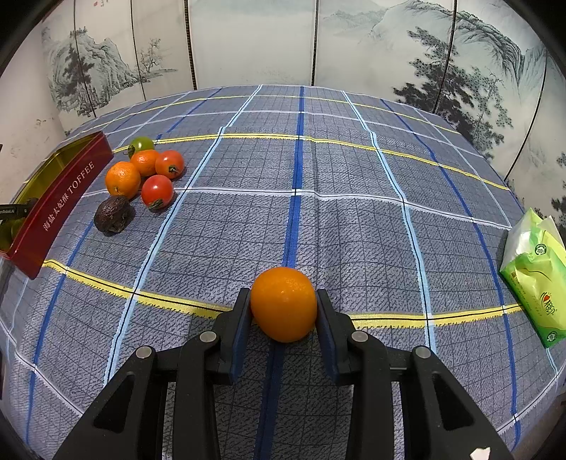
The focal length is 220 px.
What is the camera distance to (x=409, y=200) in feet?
0.608

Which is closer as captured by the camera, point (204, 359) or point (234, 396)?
point (204, 359)

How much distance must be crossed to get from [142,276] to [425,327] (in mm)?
199

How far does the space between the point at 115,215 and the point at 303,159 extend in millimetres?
193

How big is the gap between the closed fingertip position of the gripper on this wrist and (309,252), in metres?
0.038

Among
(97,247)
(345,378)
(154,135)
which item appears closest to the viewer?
(345,378)

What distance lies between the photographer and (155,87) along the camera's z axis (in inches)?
31.12

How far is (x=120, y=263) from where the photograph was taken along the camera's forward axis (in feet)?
0.458

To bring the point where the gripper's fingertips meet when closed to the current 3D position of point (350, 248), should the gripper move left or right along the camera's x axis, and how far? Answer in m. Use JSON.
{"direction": "right", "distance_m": 0.048}

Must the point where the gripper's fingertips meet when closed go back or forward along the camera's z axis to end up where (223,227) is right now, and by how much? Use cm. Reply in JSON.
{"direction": "forward", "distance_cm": 3.3}

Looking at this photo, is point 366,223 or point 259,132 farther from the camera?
point 259,132

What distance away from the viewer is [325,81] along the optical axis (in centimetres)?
67.0

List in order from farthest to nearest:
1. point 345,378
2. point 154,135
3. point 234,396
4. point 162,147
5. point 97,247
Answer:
point 154,135
point 162,147
point 97,247
point 234,396
point 345,378

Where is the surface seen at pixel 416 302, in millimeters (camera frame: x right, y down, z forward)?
(92, 42, 123)

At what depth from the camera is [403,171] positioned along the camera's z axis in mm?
217

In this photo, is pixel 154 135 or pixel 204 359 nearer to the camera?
pixel 204 359

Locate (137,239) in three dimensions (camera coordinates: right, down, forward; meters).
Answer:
(-0.121, -0.001, 0.154)

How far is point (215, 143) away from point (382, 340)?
0.878 feet

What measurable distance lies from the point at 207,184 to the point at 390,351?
19.4 cm

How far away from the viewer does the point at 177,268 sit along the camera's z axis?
5.49 inches

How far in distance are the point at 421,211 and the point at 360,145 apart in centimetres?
12.1

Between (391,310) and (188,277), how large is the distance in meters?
0.136

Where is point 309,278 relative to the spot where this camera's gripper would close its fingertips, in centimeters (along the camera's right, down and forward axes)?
(1.7, -1.2, 0.7)

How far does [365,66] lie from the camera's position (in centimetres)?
56.4

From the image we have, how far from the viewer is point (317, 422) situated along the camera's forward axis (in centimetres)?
8.2

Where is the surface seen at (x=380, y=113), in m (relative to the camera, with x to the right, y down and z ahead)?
(0.199, -0.255, 0.350)

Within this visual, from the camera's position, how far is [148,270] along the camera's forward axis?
0.137 meters
